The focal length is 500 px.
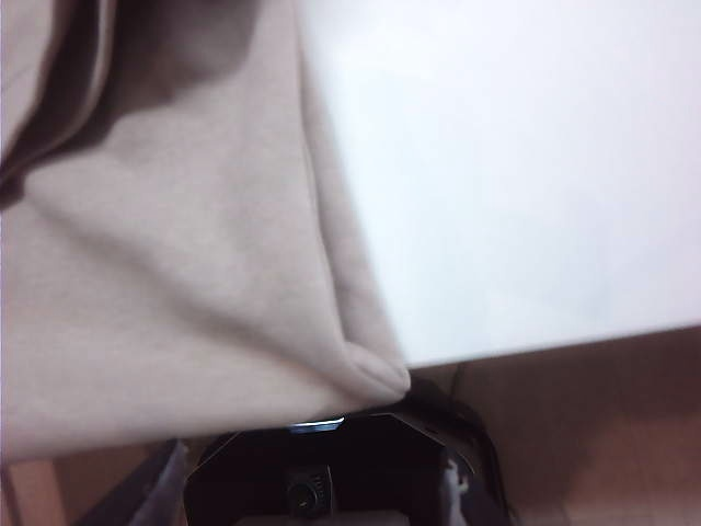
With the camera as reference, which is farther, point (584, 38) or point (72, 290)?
point (72, 290)

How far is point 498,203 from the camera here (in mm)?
117

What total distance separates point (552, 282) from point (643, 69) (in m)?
0.049

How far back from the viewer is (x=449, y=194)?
0.120m

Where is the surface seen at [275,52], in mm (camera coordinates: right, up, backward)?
(-20, 52, -124)

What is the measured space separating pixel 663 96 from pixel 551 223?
34 mm

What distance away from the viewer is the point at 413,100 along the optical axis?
121 mm

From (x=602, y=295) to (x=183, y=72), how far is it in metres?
0.117

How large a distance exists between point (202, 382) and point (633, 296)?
0.346ft

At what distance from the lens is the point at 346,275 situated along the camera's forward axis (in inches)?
4.78

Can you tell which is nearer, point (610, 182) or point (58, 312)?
point (610, 182)

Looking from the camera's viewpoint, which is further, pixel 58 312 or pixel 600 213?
pixel 58 312

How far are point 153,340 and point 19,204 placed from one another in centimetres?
6.0

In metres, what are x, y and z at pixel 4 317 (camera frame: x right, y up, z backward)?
(-0.108, -0.017, -0.153)

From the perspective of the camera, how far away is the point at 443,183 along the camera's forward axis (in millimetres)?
120

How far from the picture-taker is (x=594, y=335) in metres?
0.112

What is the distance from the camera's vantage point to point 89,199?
0.138 meters

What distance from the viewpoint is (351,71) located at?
0.125 m

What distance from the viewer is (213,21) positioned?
0.415ft

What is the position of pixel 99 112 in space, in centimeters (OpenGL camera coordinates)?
(-7.0, 4.1, -13.7)

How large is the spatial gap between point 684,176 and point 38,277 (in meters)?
0.171
